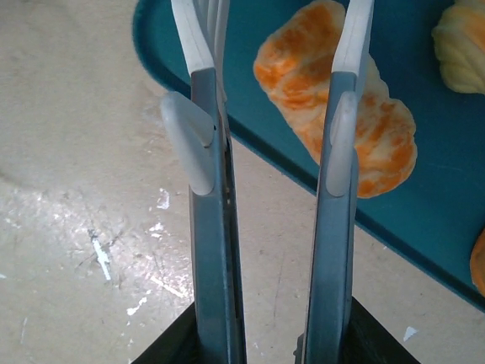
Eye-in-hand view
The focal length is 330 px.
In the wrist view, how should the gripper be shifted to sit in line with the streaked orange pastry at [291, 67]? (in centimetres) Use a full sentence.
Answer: The planar move that aligns the end effector with the streaked orange pastry at [291, 67] is 0.9 cm right and 5.4 cm up.
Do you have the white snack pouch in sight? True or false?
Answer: False.
